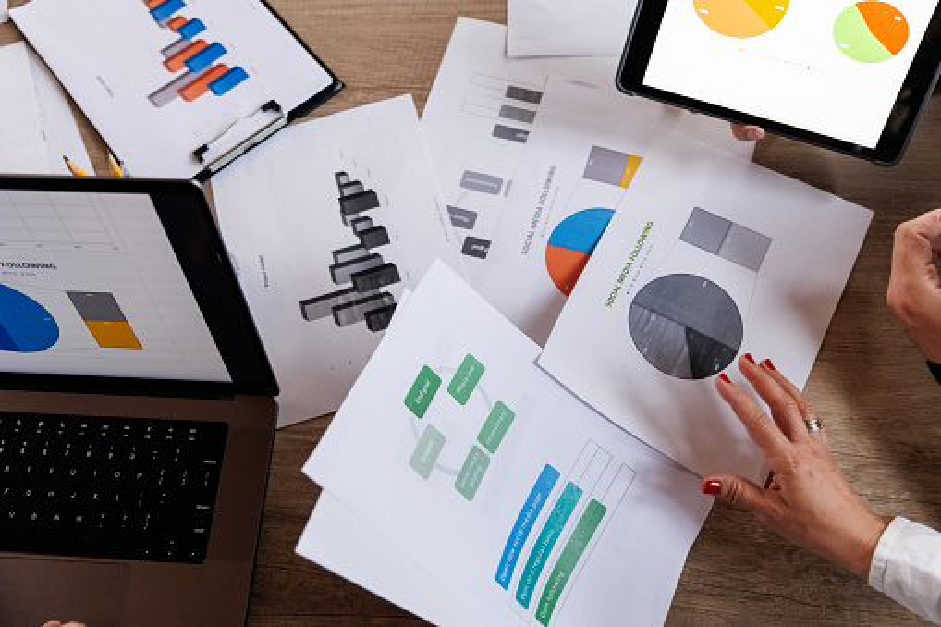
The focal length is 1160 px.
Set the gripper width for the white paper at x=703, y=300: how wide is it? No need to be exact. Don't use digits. Twenty-four centimetres.
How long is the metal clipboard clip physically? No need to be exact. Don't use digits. Ten centimetres.
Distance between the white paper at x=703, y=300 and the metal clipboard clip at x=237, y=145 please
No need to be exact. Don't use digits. Fifty centimetres.
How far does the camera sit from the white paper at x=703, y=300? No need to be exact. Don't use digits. One hundred fifteen centimetres.
